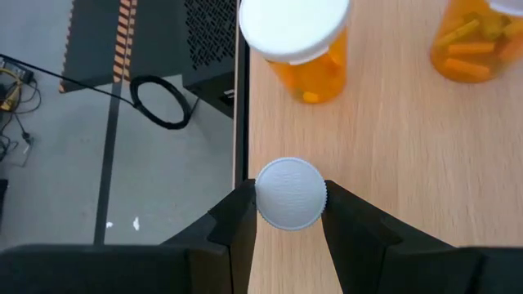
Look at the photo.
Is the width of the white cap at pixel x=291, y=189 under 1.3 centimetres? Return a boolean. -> false
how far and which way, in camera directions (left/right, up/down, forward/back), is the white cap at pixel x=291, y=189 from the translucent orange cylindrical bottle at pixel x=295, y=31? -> left 0.2 centimetres, then down 5.9 centimetres, then back 0.7 centimetres
